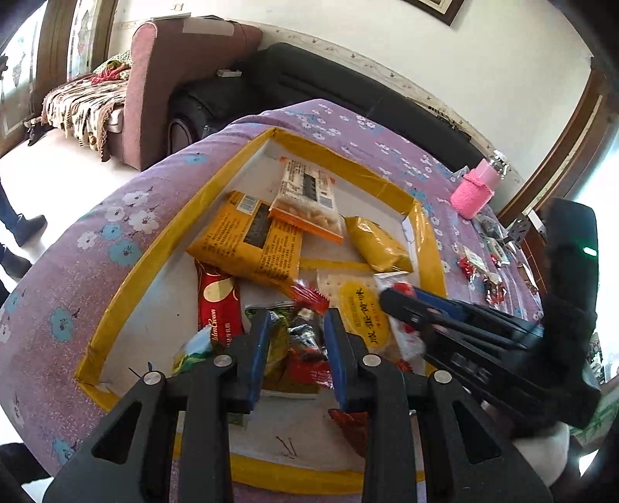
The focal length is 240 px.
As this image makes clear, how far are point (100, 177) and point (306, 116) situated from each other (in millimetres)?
1334

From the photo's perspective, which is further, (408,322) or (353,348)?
(408,322)

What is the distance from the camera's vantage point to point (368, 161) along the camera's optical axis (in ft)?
1.318

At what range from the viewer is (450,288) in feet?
0.905

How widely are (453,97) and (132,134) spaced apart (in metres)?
2.024

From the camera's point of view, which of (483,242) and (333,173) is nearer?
(333,173)

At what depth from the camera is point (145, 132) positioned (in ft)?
3.123

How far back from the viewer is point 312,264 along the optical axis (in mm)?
188

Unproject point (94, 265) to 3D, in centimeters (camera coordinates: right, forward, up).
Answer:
(-14.4, 12.4, -0.8)

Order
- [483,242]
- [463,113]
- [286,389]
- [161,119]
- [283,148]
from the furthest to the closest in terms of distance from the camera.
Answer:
1. [463,113]
2. [161,119]
3. [483,242]
4. [283,148]
5. [286,389]

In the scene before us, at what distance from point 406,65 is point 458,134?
1.943ft

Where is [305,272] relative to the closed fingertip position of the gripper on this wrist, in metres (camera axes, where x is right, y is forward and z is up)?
(0.005, 0.053, 0.021)

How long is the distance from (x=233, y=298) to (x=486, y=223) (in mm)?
611

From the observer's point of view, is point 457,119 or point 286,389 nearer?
point 286,389

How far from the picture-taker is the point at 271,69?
1.175 m

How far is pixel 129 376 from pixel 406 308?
0.581 feet

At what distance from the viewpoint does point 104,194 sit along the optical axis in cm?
96.5

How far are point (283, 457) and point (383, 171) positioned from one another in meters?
0.379

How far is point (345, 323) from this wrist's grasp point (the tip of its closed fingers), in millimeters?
47

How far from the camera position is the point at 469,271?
307 millimetres

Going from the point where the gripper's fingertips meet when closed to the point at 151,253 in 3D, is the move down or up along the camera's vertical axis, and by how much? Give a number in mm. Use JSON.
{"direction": "up", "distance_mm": 35}

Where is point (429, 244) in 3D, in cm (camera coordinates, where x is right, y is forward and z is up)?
(15.1, 24.7, 1.1)

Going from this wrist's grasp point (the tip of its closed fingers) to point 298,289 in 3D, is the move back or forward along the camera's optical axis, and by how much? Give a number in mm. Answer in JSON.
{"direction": "forward", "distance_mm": 21}

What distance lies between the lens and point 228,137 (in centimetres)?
27.8

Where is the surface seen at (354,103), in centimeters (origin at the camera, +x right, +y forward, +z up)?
(34.5, 122.2, 91.8)

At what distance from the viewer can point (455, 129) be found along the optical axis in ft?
4.024

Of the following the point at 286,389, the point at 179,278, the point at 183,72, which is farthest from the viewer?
the point at 183,72
